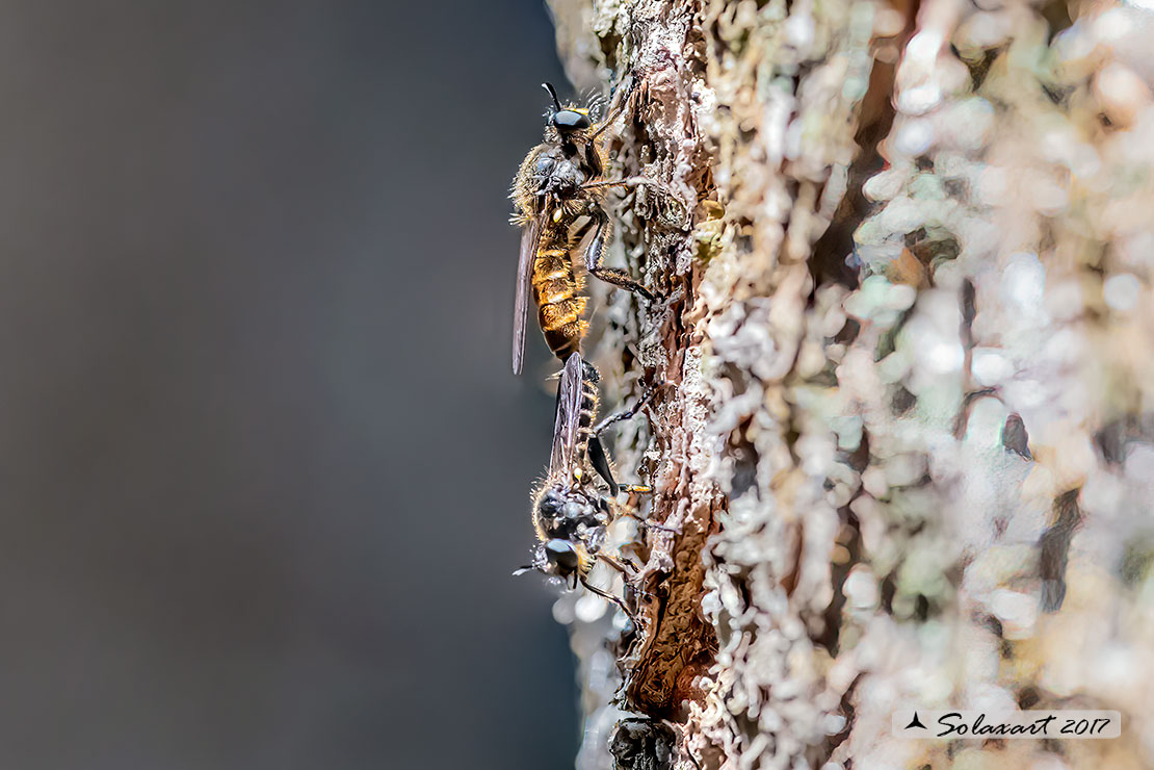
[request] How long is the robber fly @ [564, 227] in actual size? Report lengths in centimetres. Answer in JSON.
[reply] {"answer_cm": 1.6}
